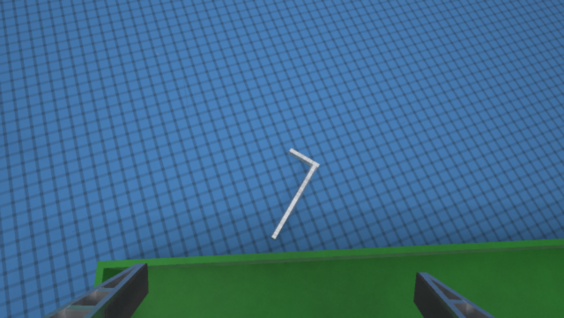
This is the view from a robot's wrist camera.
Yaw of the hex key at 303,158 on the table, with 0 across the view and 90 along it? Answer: Roughly 60°
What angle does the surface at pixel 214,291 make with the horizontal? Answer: Roughly 0°
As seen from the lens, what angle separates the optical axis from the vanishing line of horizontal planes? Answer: Roughly 68°
